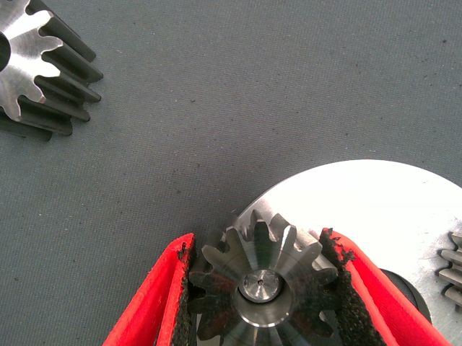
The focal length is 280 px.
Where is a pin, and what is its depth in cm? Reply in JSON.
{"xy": [258, 287], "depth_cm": 7.8}
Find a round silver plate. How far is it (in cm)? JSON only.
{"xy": [360, 209], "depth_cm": 11.0}
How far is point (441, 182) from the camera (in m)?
0.111
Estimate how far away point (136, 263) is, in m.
0.118
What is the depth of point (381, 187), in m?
0.111
